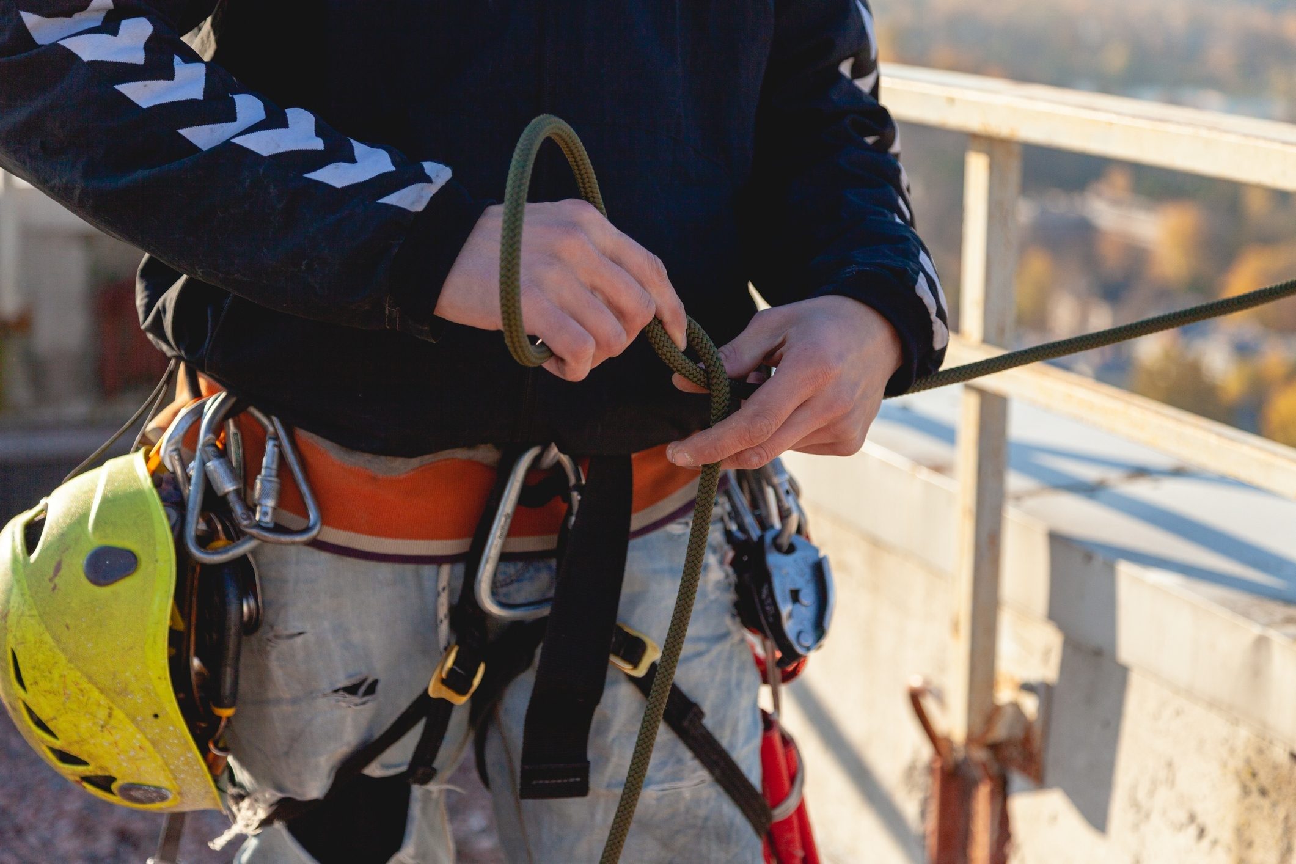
Operator: For a two-finger grasp, how wide is the black webbing strap at 578,638? Reply in plain English.
Robot: roughly 0.04 meters
Operator: wondering how long the jacket cuff at 429,259 is
Reply in plain English.
Robot: I'd guess 0.09 meters.
Operator: distance camera the jacket cuff at 429,259
Reply in plain English.
Robot: It's roughly 1.07 meters from the lens.
